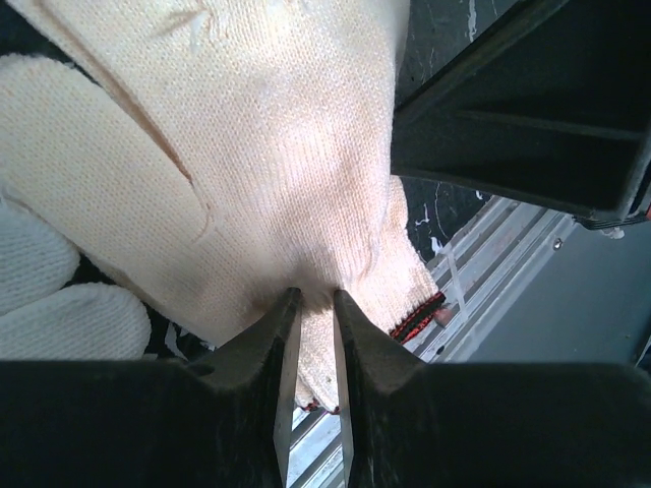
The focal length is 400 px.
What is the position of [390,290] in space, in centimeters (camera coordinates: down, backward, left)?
(1.8, -16.8, -3.0)

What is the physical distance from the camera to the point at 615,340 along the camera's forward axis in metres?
0.520

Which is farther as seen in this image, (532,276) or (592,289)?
(592,289)

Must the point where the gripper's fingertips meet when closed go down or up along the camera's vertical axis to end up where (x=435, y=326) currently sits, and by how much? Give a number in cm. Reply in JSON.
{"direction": "down", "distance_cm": 2.9}

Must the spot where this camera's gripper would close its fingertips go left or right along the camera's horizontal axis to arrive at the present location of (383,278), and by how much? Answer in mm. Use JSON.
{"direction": "right", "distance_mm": 28}

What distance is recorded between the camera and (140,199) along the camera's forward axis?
102 mm

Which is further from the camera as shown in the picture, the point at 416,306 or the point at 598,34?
the point at 416,306

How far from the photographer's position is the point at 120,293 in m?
0.109

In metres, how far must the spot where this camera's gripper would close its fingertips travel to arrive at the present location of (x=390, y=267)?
0.035

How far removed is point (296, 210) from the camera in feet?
0.420

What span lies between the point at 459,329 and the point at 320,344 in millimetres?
137

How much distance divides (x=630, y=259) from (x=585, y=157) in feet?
1.424

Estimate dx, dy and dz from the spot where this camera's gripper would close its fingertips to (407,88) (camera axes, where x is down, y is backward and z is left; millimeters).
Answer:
(-85, -17, -38)

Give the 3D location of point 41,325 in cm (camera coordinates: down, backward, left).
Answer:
(1.9, -9.8, 6.9)

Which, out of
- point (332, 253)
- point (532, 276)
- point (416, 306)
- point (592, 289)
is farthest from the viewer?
point (592, 289)

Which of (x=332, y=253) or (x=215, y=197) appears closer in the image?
(x=215, y=197)

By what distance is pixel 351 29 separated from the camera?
0.119 metres

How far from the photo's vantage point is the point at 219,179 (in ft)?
0.369

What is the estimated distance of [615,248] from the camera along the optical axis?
0.403m

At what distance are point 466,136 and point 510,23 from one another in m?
0.033

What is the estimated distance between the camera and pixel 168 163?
10.4cm

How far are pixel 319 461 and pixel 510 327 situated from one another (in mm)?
178

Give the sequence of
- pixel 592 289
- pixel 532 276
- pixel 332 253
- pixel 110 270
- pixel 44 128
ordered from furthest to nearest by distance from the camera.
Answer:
pixel 592 289 > pixel 532 276 > pixel 332 253 > pixel 110 270 > pixel 44 128

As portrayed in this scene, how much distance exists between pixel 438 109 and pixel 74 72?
10.0cm

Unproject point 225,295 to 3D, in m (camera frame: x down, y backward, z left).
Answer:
(0.015, -0.125, 0.029)

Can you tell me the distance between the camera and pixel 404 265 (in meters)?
0.169

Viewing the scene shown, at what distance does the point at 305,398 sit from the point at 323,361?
0.019m
